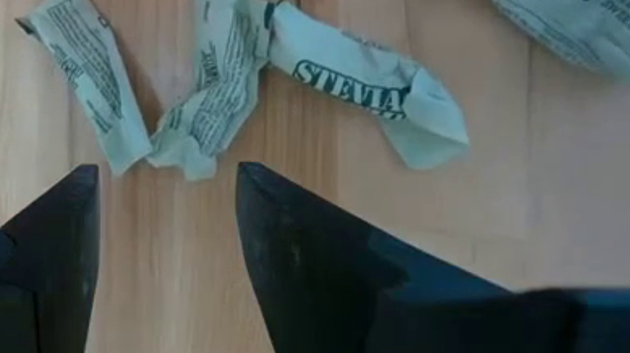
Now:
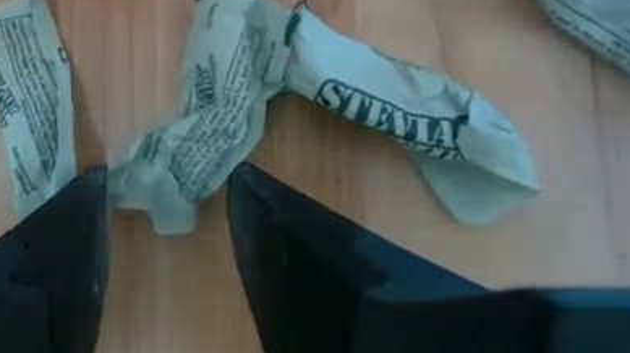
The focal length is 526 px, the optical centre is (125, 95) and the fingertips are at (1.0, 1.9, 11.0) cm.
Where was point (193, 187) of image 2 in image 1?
[210, 145]
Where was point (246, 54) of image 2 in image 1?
[237, 38]
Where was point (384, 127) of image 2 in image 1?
[346, 96]
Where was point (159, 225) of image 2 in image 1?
[188, 174]
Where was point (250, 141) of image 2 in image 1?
[249, 106]
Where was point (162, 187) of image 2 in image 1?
[187, 147]
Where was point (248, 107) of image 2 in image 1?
[244, 80]
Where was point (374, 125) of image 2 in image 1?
[338, 95]
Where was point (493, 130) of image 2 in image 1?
[430, 98]
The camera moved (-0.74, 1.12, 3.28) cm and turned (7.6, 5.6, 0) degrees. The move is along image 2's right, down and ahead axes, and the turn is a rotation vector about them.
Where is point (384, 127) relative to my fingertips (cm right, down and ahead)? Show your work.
In image 1: (346, 96)
Lens distortion: small
With the camera's turn undone = (346, 96) rotated by (-7.6, -5.6, 0) degrees = (289, 165)
Disparity in x = 289 − 384 = -95 px
Pixels from centre = 289 − 125 = 164 px
Depth = (focal length × move right − pixels from centre × move ahead) ÷ disparity = (526 × (-0.74) − 164 × 3.28) ÷ (-95) = (-389.24 − 537.92) ÷ (-95) = -927.16 ÷ (-95) = 9.8 cm
Right of the camera = (x − centre x) × depth ÷ focal length = (384 − 125) × 9.8 ÷ 526 = 4.8 cm
Down from the camera = (y − centre y) × depth ÷ focal length = (127 − 95) × 9.8 ÷ 526 = 0.6 cm
From the fingertips = (right, down, depth) − fingertips = (4.8, 0.6, 9.8) − (1.0, 1.9, 11.0) = (3.8, -1.3, -1.2) cm
Between the fingers? maybe
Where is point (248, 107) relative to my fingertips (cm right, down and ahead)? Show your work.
In image 1: (244, 80)
Lens distortion: small
With the camera's turn undone = (244, 80) rotated by (-7.6, -5.6, 0) degrees = (191, 150)
Disparity in x = 191 − 248 = -57 px
Pixels from centre = 191 − 125 = 66 px
Depth = (focal length × move right − pixels from centre × move ahead) ÷ disparity = (526 × (-0.74) − 66 × 3.28) ÷ (-57) = (-389.24 − 216.48) ÷ (-57) = -605.72 ÷ (-57) = 10.6 cm
Right of the camera = (x − centre x) × depth ÷ focal length = (248 − 125) × 10.6 ÷ 526 = 2.5 cm
Down from the camera = (y − centre y) × depth ÷ focal length = (107 − 95) × 10.6 ÷ 526 = 0.2 cm
From the fingertips = (right, down, depth) − fingertips = (2.5, 0.2, 10.6) − (1.0, 1.9, 11.0) = (1.5, -1.7, -0.4) cm
Between the fingers? maybe
